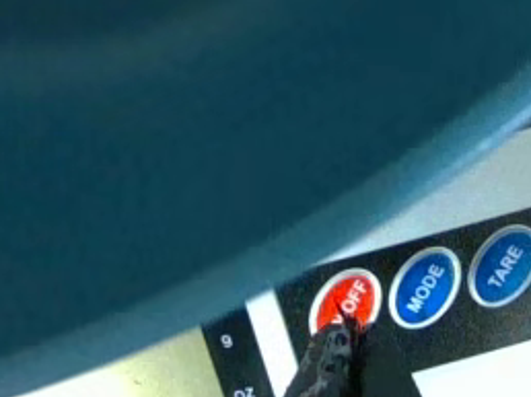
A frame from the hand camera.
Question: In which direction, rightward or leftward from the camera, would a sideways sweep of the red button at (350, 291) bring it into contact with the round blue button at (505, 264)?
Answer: Rightward.

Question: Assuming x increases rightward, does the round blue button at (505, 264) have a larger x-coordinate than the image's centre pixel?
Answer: Yes.

